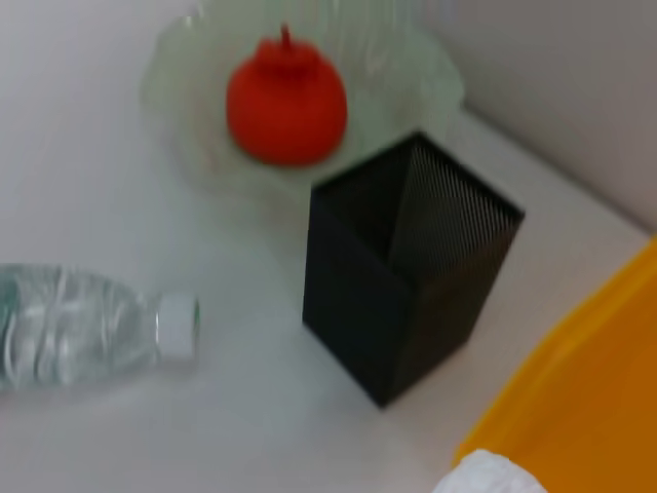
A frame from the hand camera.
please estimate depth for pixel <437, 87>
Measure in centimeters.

Around 44.5 cm.

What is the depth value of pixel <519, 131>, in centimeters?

That's 48.9 cm.

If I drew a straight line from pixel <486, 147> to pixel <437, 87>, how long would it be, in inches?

Best guess: 2.7 in.

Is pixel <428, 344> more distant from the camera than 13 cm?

Yes

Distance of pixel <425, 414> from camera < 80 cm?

Yes

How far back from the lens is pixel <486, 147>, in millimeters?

Somewhere near 483 mm.

